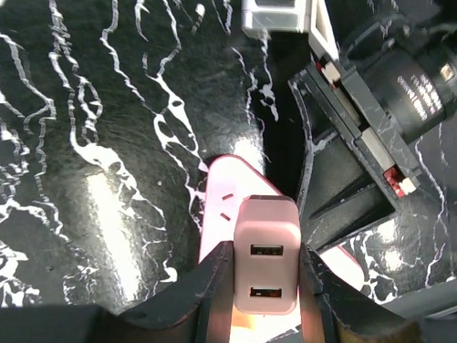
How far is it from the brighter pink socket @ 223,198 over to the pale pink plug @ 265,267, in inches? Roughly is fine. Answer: About 4 inches apart.
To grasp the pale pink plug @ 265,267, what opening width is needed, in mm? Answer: Best guess: 24 millimeters.
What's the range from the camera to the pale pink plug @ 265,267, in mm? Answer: About 138 millimeters from the camera.
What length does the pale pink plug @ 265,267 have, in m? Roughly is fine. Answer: I'd put the pale pink plug @ 265,267 at 0.05 meters.
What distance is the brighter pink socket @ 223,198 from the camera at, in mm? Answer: It's roughly 236 millimeters from the lens.
